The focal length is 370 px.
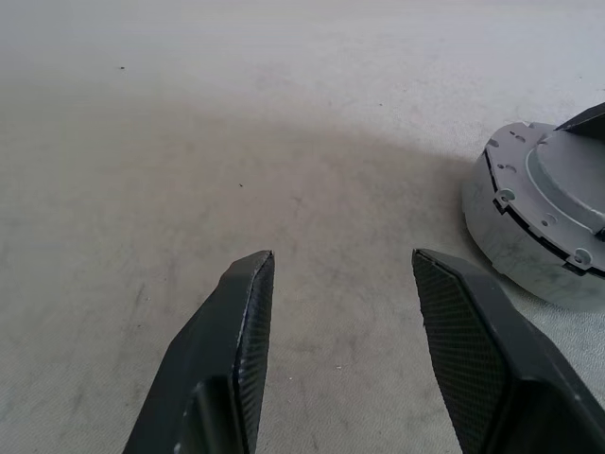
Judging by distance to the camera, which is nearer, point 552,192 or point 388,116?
point 552,192

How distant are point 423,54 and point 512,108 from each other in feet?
0.266

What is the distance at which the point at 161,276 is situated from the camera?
14.6 centimetres

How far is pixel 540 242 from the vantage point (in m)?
0.140

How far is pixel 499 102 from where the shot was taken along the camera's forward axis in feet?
0.819

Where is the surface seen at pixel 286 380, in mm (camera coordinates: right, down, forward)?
(-6, 52, 128)

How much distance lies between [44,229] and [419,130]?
205 mm

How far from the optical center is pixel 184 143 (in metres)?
0.195

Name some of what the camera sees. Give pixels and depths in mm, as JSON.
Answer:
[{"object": "lid", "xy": [567, 181], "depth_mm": 149}]

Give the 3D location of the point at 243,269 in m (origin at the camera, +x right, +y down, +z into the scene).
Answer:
(-0.014, 0.010, 0.089)

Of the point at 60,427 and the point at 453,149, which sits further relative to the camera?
the point at 453,149

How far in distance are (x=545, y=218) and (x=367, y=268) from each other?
0.073 metres

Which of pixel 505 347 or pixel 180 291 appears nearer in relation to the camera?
pixel 505 347

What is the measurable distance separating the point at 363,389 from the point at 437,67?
0.783ft

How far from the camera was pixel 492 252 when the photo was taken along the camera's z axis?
16.0 cm

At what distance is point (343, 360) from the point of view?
0.449 feet

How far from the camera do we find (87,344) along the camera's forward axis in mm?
128

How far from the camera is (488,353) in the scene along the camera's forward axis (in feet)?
0.205
